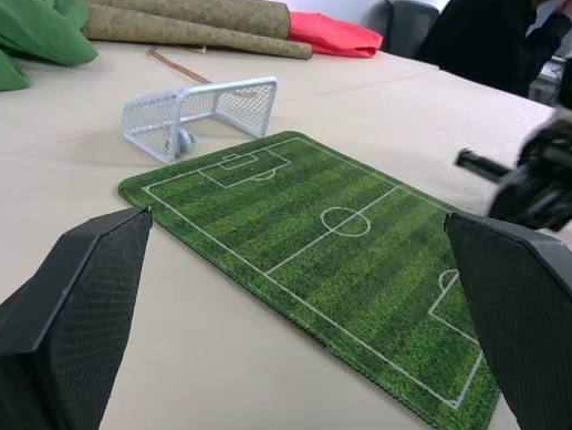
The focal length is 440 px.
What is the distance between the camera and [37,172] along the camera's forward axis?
26.9 cm

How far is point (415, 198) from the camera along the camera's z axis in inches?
13.40

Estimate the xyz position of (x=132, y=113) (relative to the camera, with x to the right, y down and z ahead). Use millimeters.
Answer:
(-114, -75, 317)

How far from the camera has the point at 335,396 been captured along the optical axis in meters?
0.173

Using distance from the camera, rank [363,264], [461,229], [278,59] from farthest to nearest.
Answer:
[278,59], [363,264], [461,229]

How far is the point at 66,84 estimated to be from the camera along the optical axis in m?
0.409

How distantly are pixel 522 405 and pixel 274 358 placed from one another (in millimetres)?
118

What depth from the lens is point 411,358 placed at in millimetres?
196

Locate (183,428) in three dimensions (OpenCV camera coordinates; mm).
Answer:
(-35, 72, 148)

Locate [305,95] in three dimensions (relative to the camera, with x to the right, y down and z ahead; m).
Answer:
(0.024, -0.144, 0.527)

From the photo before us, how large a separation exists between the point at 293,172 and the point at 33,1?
1.005 feet

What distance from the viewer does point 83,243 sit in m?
0.072

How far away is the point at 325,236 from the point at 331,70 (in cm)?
48.4

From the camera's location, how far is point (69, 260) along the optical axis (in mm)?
68

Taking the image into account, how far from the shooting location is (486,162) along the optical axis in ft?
1.023

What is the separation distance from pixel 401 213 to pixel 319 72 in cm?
39.9

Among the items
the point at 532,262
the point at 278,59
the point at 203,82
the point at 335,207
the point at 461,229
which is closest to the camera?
the point at 532,262

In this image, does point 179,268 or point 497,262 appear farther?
point 179,268

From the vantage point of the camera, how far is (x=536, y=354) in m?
0.072

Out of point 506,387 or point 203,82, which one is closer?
point 506,387

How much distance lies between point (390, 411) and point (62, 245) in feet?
0.474

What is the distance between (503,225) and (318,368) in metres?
0.119

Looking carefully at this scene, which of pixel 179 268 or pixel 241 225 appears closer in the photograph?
pixel 179 268
